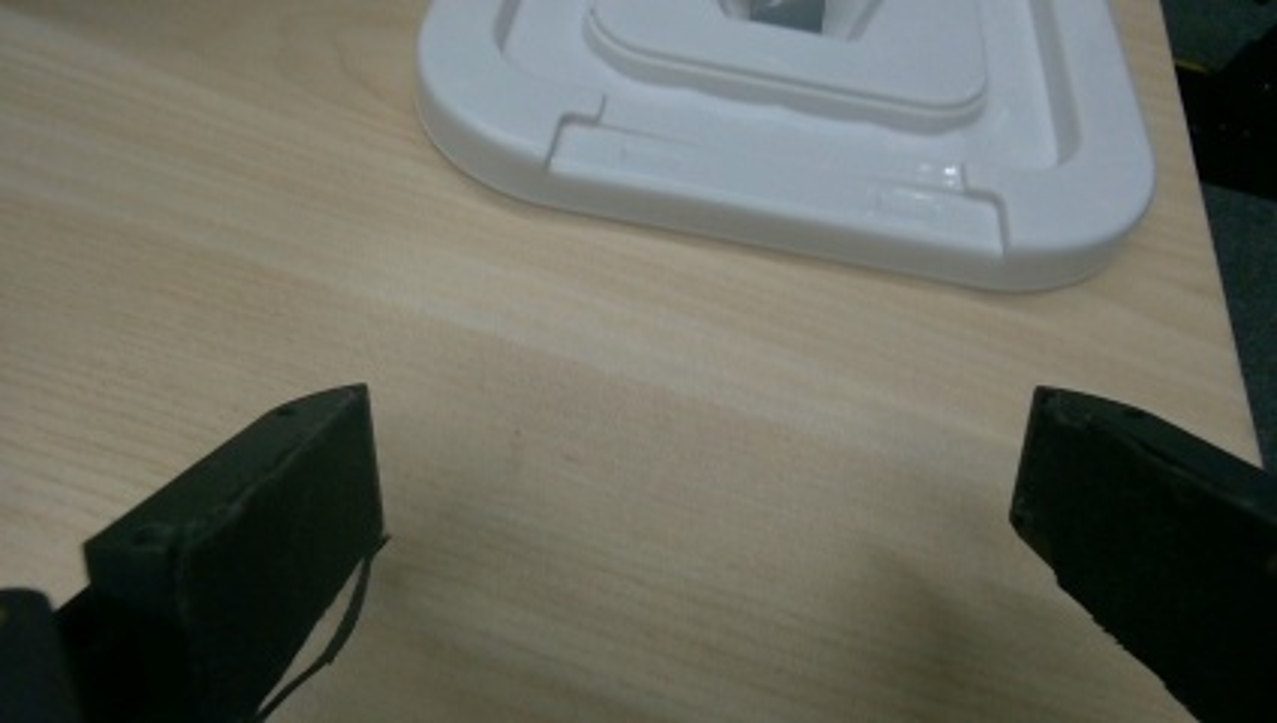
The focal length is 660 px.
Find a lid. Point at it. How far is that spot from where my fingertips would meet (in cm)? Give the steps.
Where the fingertips would meet: pixel (689, 399), depth ~ 11.2 cm
Lid: pixel (784, 122), depth ~ 15.0 cm
Forward = object depth - fingertip depth = 15.0 - 11.2 = 3.8 cm
Right of the fingertips ~ 2.5 cm
Down from the fingertips ~ -6.1 cm
Distance = sqrt(forward**2 + right**2 + down**2) = sqrt(3.8**2 + 2.5**2 + (-6.1)**2) = 7.6 cm
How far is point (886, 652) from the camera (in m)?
0.101
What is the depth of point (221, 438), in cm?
10.8
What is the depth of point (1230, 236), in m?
1.071
